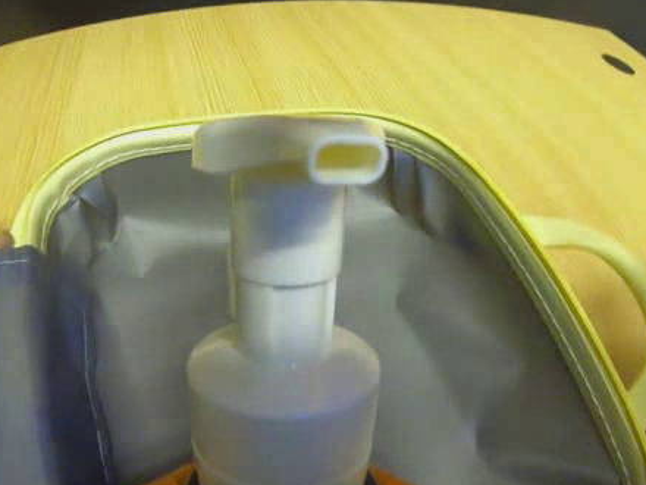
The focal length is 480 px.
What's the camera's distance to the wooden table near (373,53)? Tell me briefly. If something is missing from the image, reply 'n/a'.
Approximately 0.466 metres.
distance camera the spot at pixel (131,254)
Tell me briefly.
About 0.260 metres from the camera.
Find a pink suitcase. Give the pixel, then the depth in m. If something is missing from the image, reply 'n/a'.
n/a
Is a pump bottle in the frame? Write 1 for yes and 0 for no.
1
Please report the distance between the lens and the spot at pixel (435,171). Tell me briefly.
It's 0.250 metres away.
